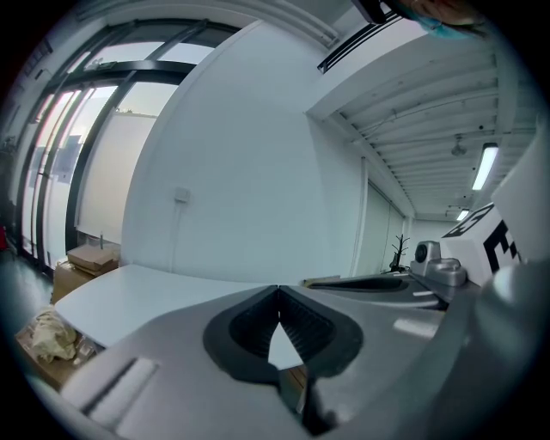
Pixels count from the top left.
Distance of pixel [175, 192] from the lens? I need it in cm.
65.2 cm
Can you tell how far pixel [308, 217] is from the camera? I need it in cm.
109.5 cm
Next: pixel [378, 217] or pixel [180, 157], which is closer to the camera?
Pixel [180, 157]
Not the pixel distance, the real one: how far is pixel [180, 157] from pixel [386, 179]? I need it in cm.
271.1 cm
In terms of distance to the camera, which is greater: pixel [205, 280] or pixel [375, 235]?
Pixel [375, 235]
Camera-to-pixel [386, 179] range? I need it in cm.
174.6 cm
